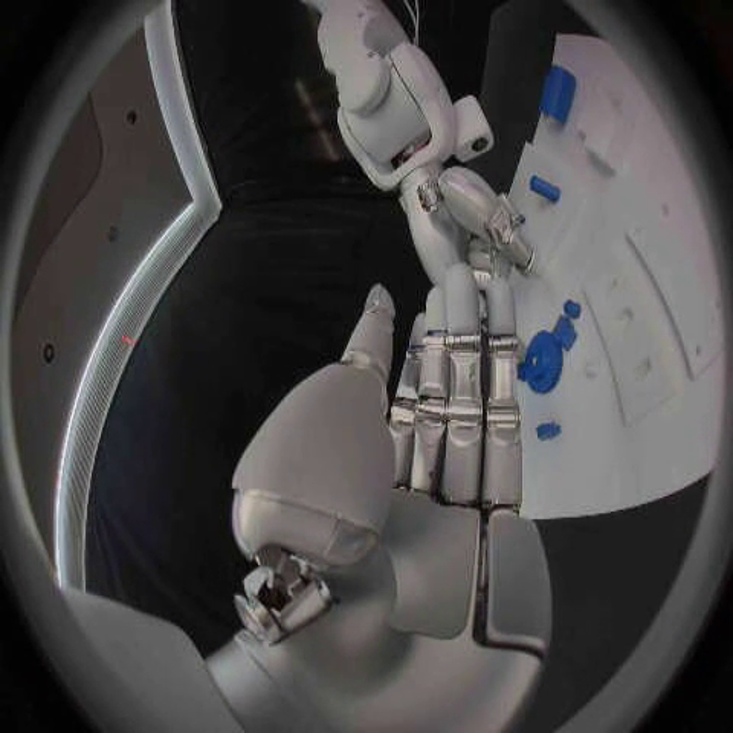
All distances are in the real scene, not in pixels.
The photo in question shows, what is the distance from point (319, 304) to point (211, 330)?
58.6 cm

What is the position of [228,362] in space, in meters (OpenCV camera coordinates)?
(-0.613, -0.010, 0.800)

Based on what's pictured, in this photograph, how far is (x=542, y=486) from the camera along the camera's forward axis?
0.179 metres

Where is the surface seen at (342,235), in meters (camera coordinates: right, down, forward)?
(-0.140, -0.608, 1.123)

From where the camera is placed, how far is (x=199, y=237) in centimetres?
129.6

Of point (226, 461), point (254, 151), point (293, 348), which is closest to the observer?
point (226, 461)

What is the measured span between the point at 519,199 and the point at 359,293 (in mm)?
739

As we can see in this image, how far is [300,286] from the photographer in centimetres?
97.1

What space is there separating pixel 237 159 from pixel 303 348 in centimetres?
144.4

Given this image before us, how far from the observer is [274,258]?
108.3 cm

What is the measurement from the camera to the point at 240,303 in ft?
3.109

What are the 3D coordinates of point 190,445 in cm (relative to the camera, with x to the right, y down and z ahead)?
(-72.2, 26.2, 64.1)

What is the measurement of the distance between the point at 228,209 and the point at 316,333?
1.638 m

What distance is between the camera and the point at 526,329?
0.812ft

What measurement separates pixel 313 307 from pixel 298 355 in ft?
0.674

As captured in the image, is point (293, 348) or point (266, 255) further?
point (266, 255)

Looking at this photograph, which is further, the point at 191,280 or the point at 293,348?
the point at 191,280

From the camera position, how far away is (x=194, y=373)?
0.777 m

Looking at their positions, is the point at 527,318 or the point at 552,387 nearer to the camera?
the point at 552,387

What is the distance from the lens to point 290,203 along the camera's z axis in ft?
4.439

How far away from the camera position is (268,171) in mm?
1190

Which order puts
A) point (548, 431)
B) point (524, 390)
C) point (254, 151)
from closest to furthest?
point (548, 431), point (524, 390), point (254, 151)

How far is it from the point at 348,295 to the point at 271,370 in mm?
430
